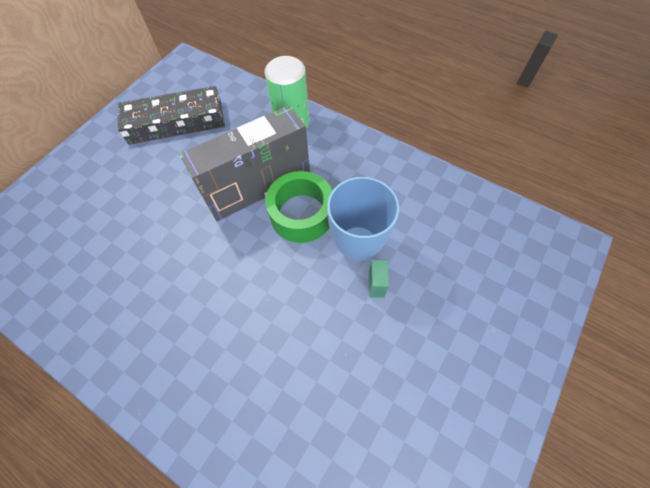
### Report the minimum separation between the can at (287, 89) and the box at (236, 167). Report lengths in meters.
0.048 meters

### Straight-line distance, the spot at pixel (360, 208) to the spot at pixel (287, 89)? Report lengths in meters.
0.228 meters

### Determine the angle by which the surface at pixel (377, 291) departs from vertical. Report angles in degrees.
0°

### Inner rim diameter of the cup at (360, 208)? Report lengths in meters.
0.089 meters

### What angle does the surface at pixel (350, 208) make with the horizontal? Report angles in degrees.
81°

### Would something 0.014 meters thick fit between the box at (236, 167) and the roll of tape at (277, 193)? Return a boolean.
false

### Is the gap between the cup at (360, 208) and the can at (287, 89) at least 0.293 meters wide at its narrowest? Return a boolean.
false

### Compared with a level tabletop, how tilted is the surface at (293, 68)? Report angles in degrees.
0°

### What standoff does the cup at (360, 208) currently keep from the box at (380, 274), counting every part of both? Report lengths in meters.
0.008 meters

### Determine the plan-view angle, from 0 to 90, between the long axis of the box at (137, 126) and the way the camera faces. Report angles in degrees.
79°

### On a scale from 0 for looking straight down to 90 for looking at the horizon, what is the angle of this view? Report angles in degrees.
26°

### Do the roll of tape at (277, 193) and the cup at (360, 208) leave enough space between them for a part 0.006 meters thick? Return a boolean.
true

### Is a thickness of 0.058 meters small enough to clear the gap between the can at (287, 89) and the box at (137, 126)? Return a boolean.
true

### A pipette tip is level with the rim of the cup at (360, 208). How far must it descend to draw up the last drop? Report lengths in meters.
0.110 meters

